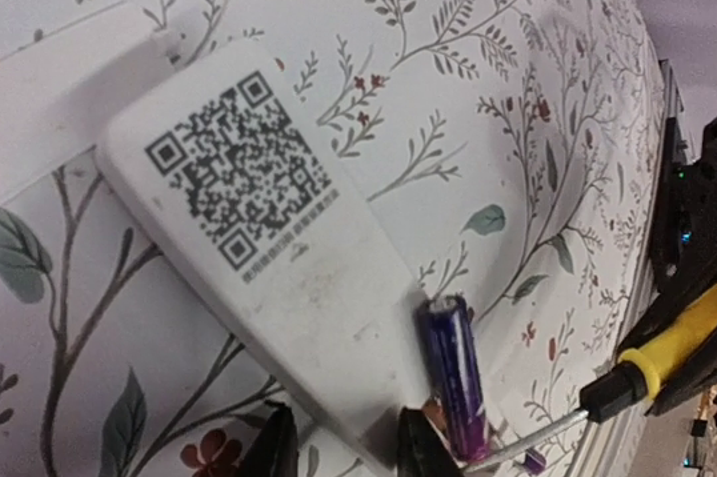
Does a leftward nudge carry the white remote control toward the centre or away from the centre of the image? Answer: away from the centre
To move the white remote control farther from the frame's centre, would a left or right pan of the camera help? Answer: right
